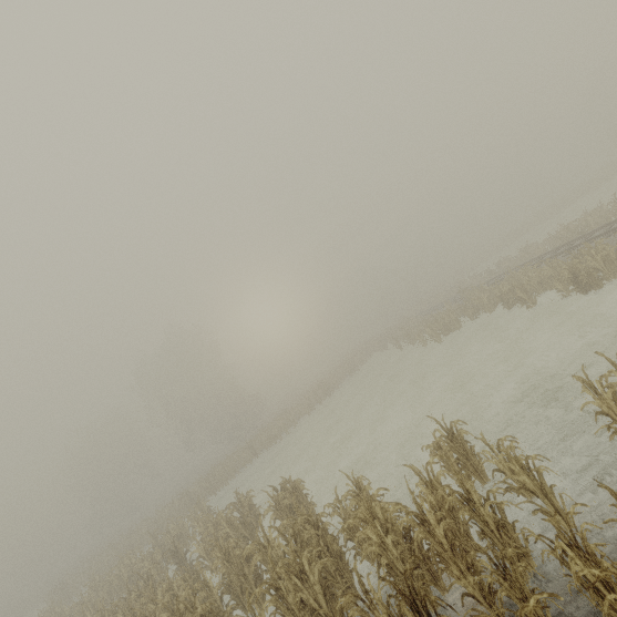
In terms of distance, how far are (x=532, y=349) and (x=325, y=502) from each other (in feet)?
31.9

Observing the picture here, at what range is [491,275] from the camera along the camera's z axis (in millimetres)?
32204

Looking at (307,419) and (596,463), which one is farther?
(307,419)

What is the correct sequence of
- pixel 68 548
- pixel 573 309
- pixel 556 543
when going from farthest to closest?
pixel 68 548
pixel 573 309
pixel 556 543

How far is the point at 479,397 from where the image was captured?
12.7 metres

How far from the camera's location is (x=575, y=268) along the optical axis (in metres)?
14.0

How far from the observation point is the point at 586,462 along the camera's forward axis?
6480 millimetres

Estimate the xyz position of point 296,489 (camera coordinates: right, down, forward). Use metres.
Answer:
(-0.40, 6.05, 11.94)

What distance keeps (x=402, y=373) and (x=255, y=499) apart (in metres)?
12.2

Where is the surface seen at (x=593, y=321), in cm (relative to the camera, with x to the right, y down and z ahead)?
(975, 47, 1197)

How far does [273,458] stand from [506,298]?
20.5 m

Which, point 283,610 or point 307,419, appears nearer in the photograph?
point 283,610

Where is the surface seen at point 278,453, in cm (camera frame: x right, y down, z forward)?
(-236, 1156, 2837)

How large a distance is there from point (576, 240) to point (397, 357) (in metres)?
16.9

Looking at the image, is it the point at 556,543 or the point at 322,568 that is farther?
the point at 322,568

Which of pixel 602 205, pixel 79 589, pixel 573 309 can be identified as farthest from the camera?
pixel 79 589

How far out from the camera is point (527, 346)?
1399 cm

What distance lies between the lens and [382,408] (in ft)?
66.0
